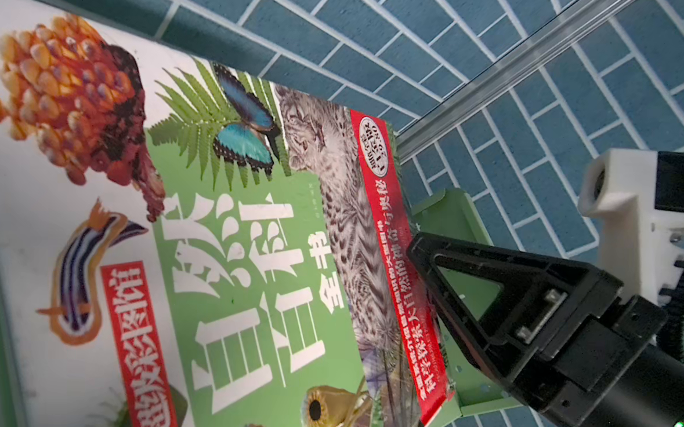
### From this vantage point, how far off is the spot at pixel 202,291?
117 mm, roughly.

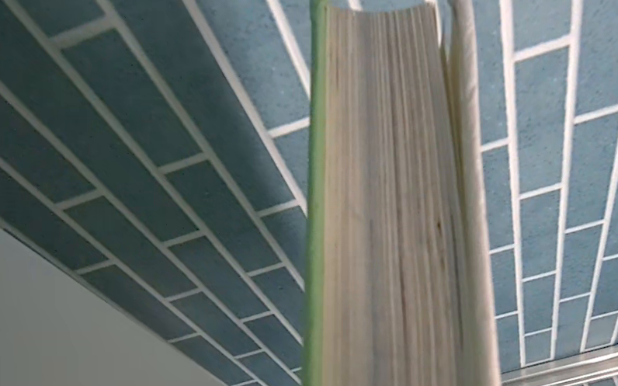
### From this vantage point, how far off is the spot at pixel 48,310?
171 mm, roughly.

